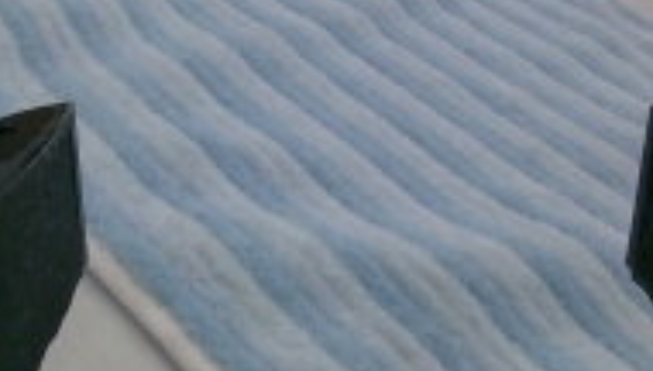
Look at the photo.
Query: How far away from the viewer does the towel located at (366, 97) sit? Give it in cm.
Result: 23.8 centimeters.
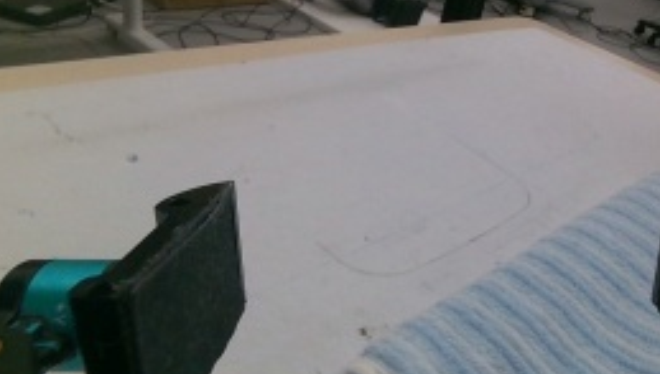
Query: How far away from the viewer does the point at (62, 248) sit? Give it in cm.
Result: 23.8 centimeters.
